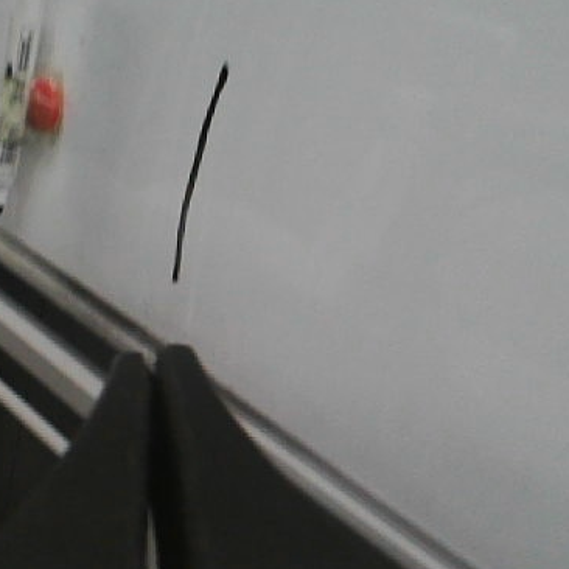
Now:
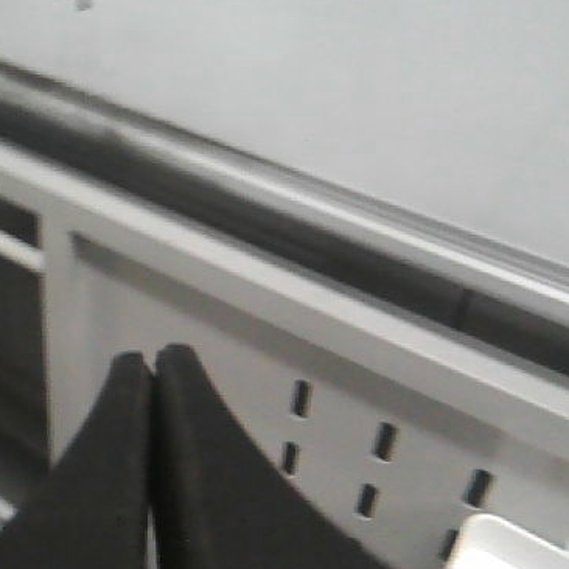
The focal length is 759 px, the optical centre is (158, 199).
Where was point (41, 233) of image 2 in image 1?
hidden
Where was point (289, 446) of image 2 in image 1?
out of view
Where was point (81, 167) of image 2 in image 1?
hidden
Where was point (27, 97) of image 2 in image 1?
[107, 332]
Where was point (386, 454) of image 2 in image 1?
out of view
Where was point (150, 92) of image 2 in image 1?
[214, 364]
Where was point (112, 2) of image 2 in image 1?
[199, 286]
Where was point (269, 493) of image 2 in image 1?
on the gripper
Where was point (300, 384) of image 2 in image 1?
out of view
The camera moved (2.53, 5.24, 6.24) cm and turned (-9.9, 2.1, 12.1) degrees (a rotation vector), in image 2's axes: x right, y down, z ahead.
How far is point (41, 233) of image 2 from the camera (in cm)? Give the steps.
In image 1: hidden, so can't triangulate
Depth by eye ≈ 39.7 cm
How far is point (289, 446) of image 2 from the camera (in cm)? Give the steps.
In image 1: out of view, so can't triangulate
Depth by eye ≈ 36.8 cm
